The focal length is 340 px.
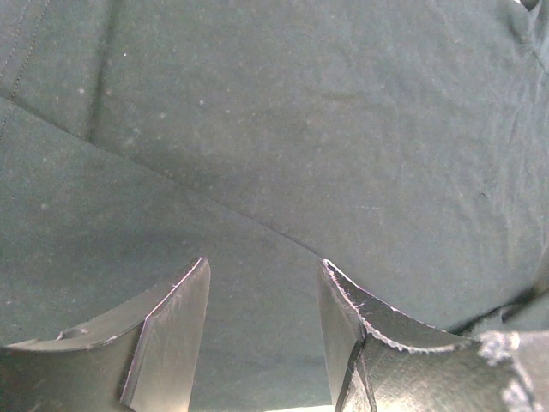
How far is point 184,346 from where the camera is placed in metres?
0.107

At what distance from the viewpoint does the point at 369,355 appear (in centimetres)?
6.5

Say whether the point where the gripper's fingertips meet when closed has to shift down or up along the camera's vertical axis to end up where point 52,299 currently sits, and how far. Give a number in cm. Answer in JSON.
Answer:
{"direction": "down", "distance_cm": 2.4}

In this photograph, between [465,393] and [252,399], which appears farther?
[252,399]

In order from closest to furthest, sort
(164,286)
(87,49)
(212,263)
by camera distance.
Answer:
(164,286)
(87,49)
(212,263)

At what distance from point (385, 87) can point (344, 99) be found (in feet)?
0.130

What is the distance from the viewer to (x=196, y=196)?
201 mm

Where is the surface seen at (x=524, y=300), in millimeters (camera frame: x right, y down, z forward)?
(310, 117, 419)

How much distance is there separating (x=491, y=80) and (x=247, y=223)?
264 mm

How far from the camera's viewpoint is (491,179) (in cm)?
33.7

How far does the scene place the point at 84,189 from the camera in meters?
0.173

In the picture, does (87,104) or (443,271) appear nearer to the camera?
(87,104)

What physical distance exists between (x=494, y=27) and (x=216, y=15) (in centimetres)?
25.4

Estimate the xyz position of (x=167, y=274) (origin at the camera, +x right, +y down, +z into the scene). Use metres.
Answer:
(-0.068, 0.040, 0.203)

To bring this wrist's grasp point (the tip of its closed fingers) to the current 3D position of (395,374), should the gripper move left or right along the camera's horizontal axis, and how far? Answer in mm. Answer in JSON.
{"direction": "right", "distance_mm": 26}

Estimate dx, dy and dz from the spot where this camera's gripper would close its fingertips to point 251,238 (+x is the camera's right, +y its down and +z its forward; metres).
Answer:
(-0.011, -0.005, 0.076)

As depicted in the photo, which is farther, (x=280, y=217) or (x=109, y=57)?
(x=280, y=217)

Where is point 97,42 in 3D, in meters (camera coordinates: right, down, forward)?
(-0.089, -0.081, 0.162)

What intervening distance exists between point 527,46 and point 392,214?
217 mm

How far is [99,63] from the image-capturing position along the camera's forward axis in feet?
0.538

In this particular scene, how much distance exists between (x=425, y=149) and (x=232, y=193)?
6.86 inches

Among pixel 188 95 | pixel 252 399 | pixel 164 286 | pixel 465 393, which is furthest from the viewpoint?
pixel 252 399

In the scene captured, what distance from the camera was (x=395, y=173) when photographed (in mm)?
273

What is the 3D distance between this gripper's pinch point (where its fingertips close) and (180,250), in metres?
0.076

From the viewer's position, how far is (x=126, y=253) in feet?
0.622

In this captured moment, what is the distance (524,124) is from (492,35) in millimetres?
106

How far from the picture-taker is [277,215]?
0.756 ft
